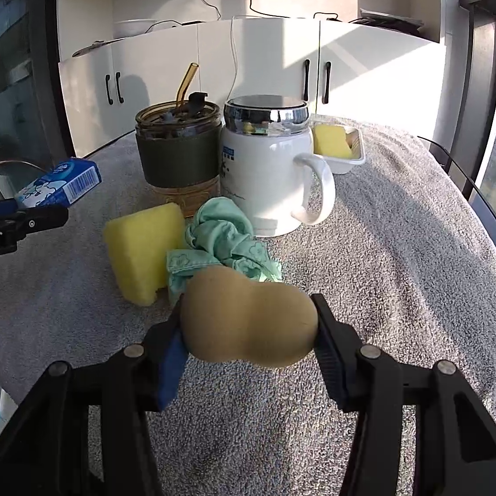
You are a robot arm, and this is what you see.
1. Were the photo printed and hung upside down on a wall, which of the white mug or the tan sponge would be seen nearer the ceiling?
the tan sponge
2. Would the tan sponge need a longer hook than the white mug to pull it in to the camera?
no
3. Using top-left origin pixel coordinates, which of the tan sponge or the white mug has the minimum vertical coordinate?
the white mug
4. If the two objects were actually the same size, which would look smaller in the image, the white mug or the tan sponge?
the white mug
